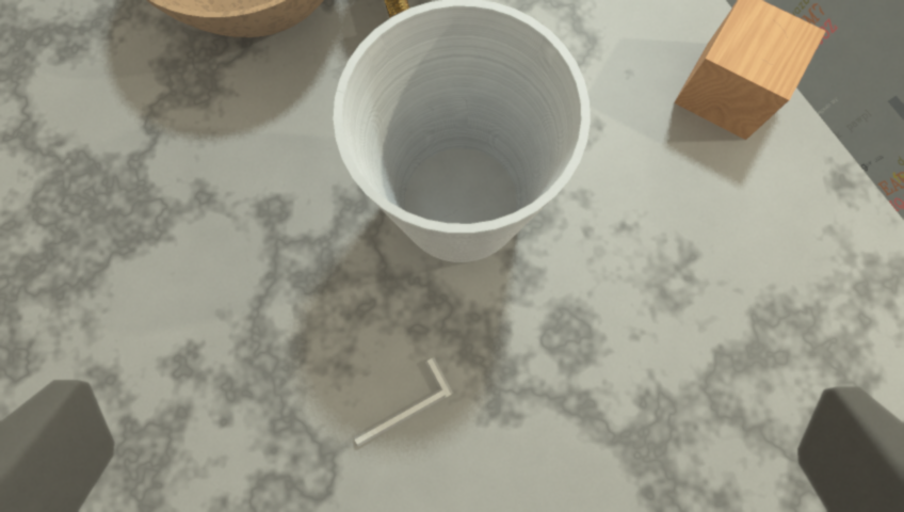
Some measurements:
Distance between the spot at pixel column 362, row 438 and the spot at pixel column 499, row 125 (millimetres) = 154
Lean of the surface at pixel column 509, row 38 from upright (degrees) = 8
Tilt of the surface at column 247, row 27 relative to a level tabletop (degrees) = 71
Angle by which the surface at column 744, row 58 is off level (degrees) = 0
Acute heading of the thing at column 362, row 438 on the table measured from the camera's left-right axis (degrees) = 29
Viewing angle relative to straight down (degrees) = 14
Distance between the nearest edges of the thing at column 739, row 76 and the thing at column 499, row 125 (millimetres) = 86
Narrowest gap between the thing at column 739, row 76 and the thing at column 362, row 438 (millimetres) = 180
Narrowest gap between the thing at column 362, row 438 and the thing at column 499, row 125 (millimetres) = 46
